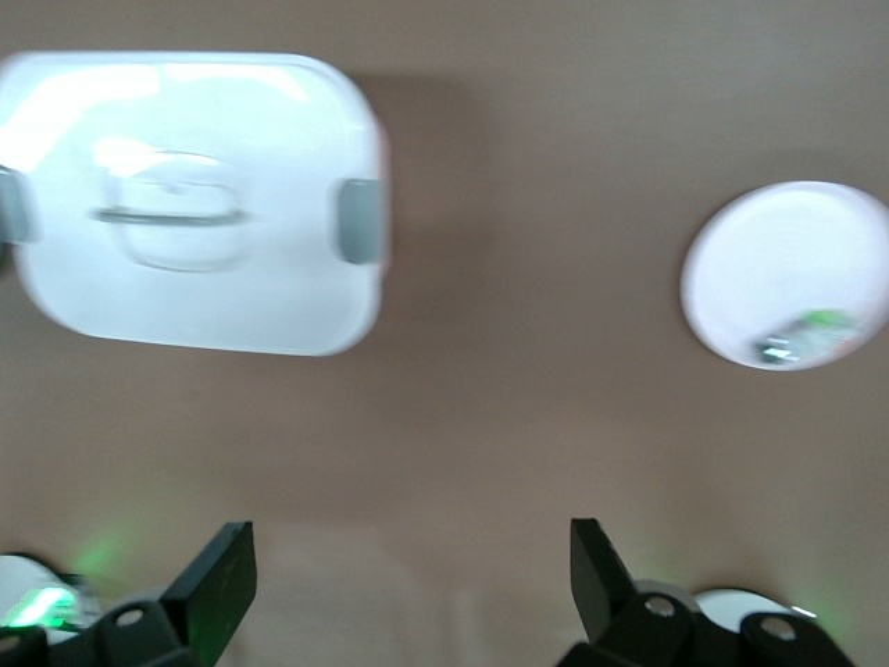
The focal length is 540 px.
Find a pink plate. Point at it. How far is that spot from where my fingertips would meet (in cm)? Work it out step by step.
Where the fingertips would meet: pixel (412, 531), depth ≈ 16.4 cm
Pink plate: pixel (735, 278), depth ≈ 53.5 cm
Forward = object depth − fingertip depth = 53.5 − 16.4 = 37.1 cm
Right of the fingertips ≈ 29.9 cm
Down from the fingertips ≈ -11.7 cm
Total distance = √(forward² + right² + down²) = √(37.1² + 29.9² + (-11.7)²) = 49.1 cm
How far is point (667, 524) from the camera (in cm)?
64.3
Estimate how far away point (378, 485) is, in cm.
69.3
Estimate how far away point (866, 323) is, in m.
0.517
